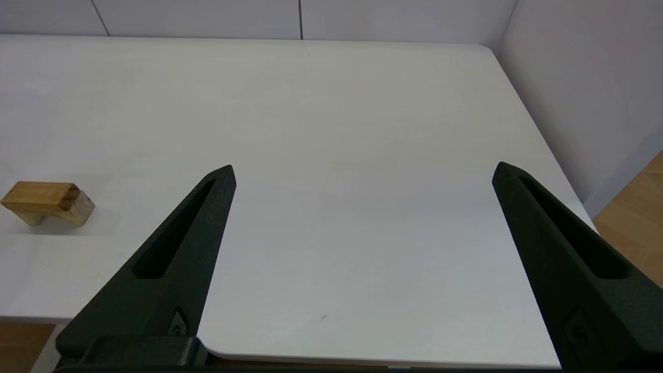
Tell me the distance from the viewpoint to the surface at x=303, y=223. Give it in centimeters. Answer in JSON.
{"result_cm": 39.1}

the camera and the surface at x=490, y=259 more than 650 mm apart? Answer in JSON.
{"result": false}

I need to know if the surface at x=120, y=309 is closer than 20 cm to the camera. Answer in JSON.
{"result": true}

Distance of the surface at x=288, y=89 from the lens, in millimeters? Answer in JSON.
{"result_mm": 588}

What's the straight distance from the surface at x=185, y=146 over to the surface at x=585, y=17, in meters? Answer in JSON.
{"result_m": 0.587}

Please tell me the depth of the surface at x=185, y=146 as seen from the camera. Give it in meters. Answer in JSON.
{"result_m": 0.483}

